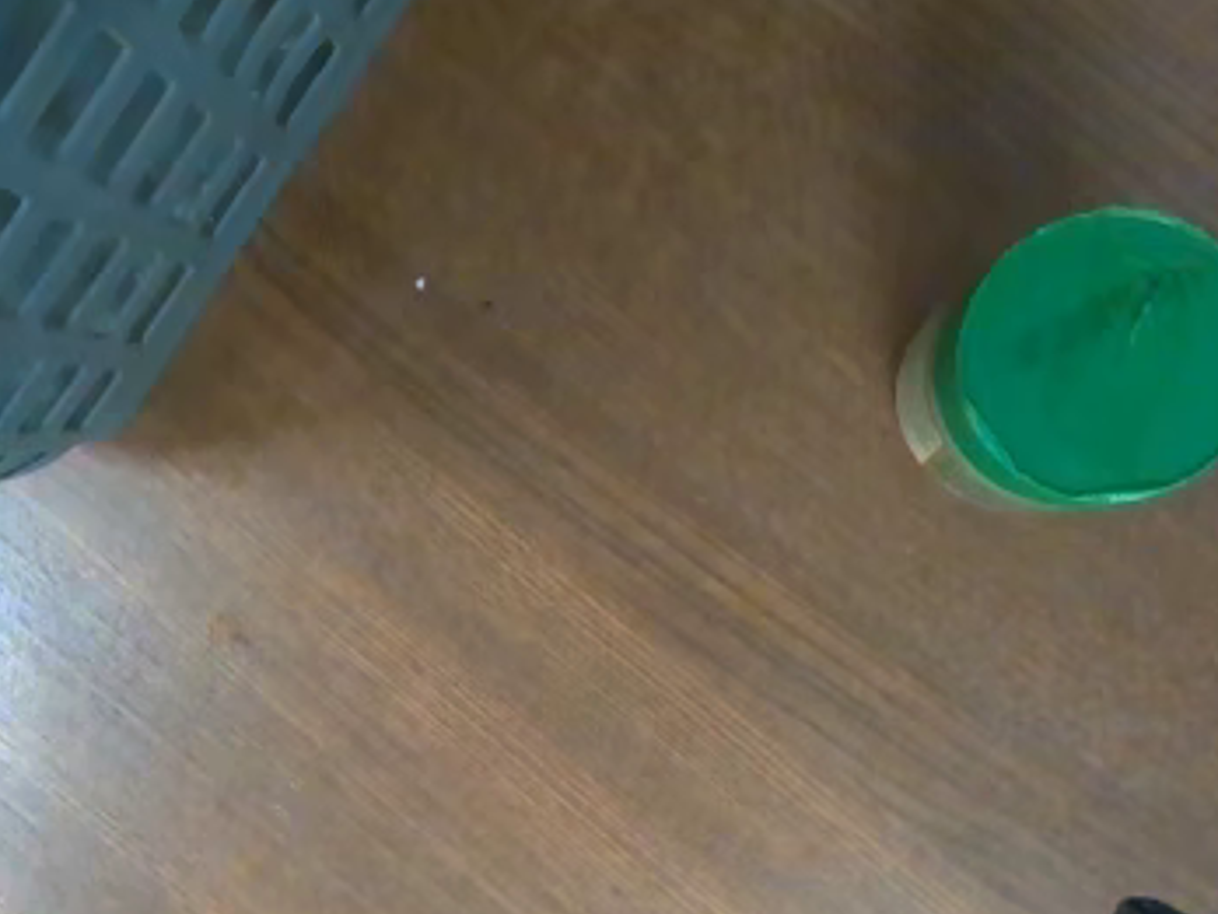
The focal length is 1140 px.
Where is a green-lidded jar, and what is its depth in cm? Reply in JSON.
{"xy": [1083, 386], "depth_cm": 25.3}
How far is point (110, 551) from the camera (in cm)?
38.1
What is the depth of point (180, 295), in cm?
34.2
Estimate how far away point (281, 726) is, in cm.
37.4
